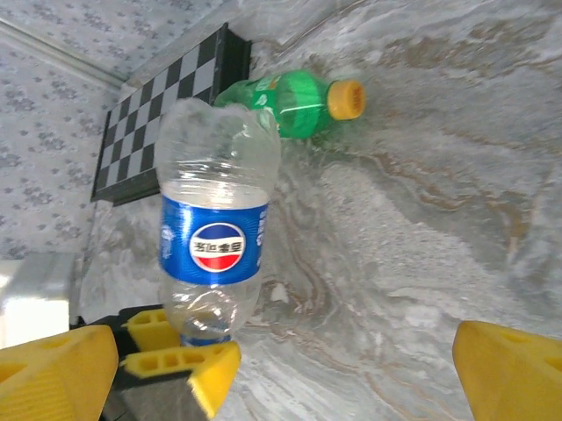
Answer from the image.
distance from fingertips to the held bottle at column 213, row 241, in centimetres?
8.4
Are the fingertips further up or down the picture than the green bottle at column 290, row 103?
Down
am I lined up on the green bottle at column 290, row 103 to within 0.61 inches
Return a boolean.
False
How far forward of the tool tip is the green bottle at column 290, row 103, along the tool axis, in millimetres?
232
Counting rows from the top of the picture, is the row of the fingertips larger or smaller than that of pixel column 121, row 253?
Larger
